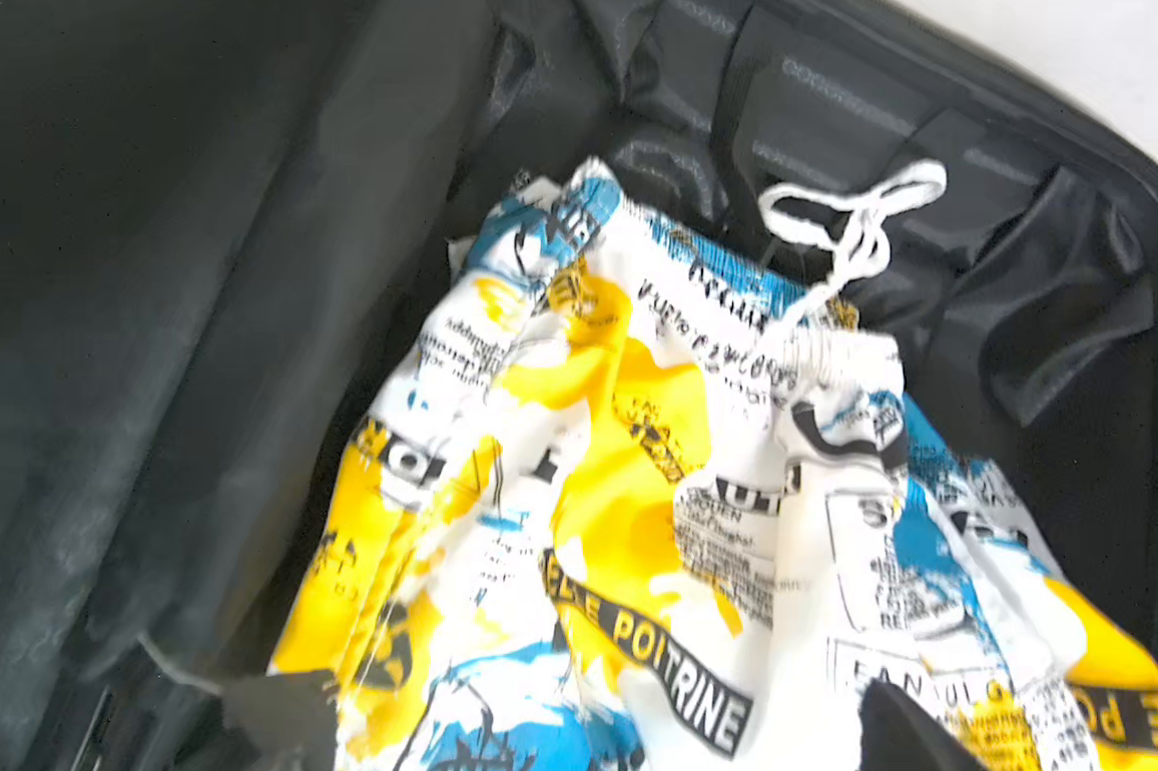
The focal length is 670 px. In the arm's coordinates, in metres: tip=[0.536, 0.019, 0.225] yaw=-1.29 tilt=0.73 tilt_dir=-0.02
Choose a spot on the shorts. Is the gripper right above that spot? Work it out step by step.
Shorts: pixel (659, 523)
Spot straight below the gripper: (498, 595)
Gap right in the image ≈ 0.056 m
Gap up in the image ≈ 0.017 m
Image right, in the arm's axes = (cos(yaw), sin(yaw)) = (cos(-1.29), sin(-1.29)) = (0.277, -0.961)
Image up, in the arm's axes = (-sin(yaw), cos(yaw)) = (0.961, 0.277)
Move = gap right · image right + gap up · image up = 0.056 · (0.277, -0.961) + 0.017 · (0.961, 0.277) = (0.032, -0.049) m
New position = tip + move = (0.536, 0.019) + (0.032, -0.049) = (0.568, -0.030) m
Distance to move = √(0.032² + (-0.049)²) = 0.059 m
Lined up (within 0.02 m)? 0.059 ≥ 0.02, so no
